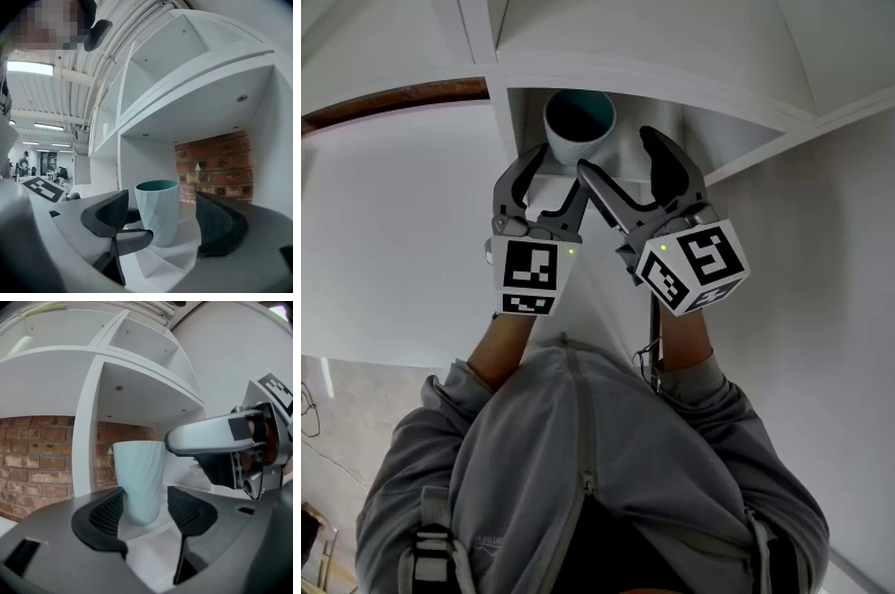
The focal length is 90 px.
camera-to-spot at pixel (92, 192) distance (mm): 666
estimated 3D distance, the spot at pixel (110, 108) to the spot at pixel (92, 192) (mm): 696
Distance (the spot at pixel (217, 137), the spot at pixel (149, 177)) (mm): 293
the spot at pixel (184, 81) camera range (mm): 76
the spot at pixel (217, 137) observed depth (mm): 267
